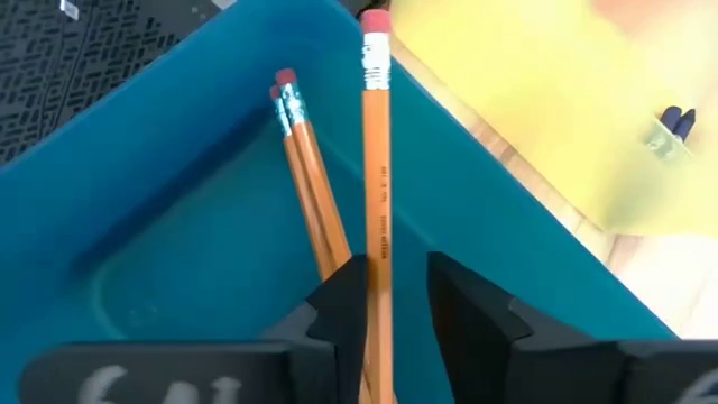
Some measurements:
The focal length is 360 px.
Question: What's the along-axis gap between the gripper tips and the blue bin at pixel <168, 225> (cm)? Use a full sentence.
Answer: Counting only the direction the gripper points, the blue bin at pixel <168, 225> is ahead of the jaw tips by 3 cm.

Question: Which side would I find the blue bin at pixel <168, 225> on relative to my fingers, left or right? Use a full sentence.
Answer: With the gripper as reference, the blue bin at pixel <168, 225> sits to the left.

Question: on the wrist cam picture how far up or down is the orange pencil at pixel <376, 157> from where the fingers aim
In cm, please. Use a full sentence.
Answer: Relative to where the jaws point in the wrist view, the orange pencil at pixel <376, 157> is 3 cm up.

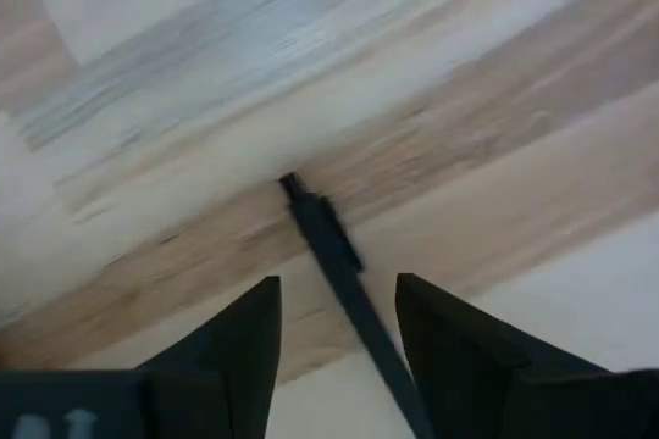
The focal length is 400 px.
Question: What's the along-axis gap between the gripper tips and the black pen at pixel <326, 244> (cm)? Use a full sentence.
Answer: Counting only the direction the gripper points, the black pen at pixel <326, 244> is ahead of the jaw tips by 3 cm.

